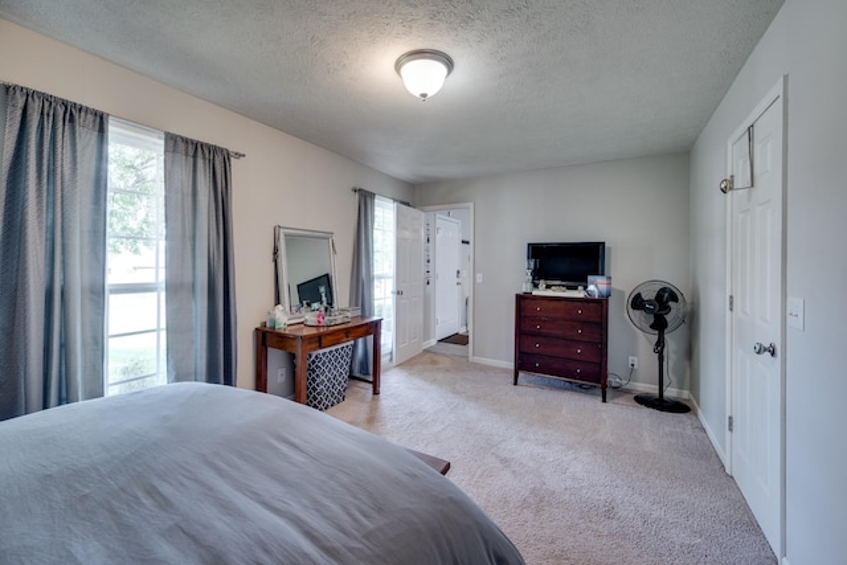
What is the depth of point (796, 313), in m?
1.385
